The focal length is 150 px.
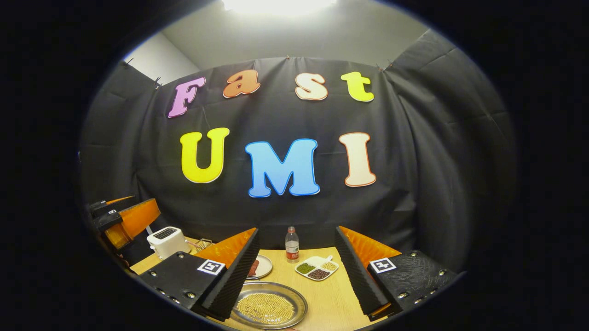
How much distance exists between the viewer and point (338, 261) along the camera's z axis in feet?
1.72

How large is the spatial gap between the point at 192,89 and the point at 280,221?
111.5cm

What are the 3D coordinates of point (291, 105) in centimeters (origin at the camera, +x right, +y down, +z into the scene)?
(-2.0, -38.3, 71.1)

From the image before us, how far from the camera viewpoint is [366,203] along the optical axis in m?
0.68

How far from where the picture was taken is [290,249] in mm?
562

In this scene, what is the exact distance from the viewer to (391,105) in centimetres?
69.3

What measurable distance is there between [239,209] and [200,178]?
27.9 cm

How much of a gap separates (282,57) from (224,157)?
0.85 meters

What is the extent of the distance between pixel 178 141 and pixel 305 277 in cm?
102.5

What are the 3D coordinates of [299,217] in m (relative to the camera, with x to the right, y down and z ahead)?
(0.023, 0.272, 0.691)

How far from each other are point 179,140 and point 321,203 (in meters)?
0.90

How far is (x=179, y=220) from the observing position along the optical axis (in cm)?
61.9

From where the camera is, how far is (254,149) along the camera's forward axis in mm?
693

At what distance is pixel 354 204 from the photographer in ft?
2.25

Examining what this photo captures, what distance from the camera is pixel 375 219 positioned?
682mm

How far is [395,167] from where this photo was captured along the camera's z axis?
68.9 cm

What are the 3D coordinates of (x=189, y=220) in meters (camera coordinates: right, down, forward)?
(-0.604, 0.337, 0.636)

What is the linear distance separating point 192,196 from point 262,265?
0.54 metres
